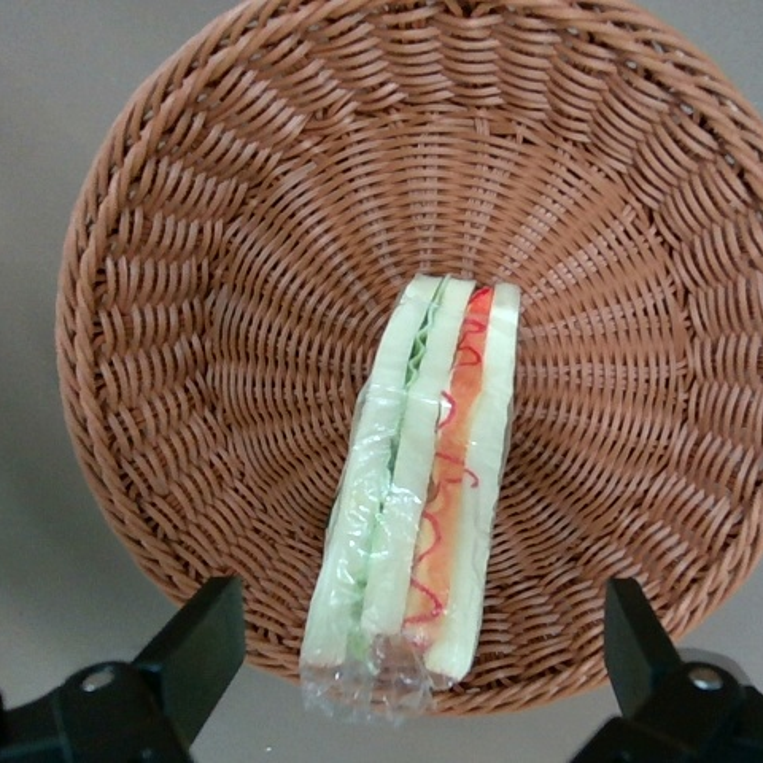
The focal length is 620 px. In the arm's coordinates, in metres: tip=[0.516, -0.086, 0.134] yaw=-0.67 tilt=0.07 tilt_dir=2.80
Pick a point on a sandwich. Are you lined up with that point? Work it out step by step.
Sandwich: at (423, 477)
Spot straight below the gripper: (439, 547)
Offset right in the image: about -0.006 m
Offset up in the image: about 0.018 m
Image right, in the arm's axes = (cos(yaw), sin(yaw)) = (cos(-0.67), sin(-0.67)) = (0.784, -0.621)
Image up, in the arm's axes = (-sin(yaw), cos(yaw)) = (0.621, 0.784)
Move = offset right * image right + offset up * image up = -0.006 * (0.784, -0.621) + 0.018 * (0.621, 0.784) = (0.006, 0.018) m
New position = tip + move = (0.516, -0.086) + (0.006, 0.018) = (0.522, -0.068) m
Length of the move = sqrt(0.006^2 + 0.018^2) = 0.019 m
Lined up (within 0.02 m)? 0.019 < 0.02, so yes
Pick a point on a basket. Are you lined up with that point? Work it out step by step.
Basket: at (644, 239)
Spot straight below the gripper: (439, 547)
Offset right in the image: about 0.077 m
Offset up in the image: about 0.096 m
Image right, in the arm's axes = (cos(yaw), sin(yaw)) = (cos(-0.67), sin(-0.67)) = (0.784, -0.621)
Image up, in the arm's axes = (-sin(yaw), cos(yaw)) = (0.621, 0.784)
Move = offset right * image right + offset up * image up = 0.077 * (0.784, -0.621) + 0.096 * (0.621, 0.784) = (0.120, 0.027) m
New position = tip + move = (0.516, -0.086) + (0.120, 0.027) = (0.636, -0.059) m
Length of the move = sqrt(0.120^2 + 0.027^2) = 0.123 m
Lined up (within 0.02 m)? 0.123 >= 0.02, so no
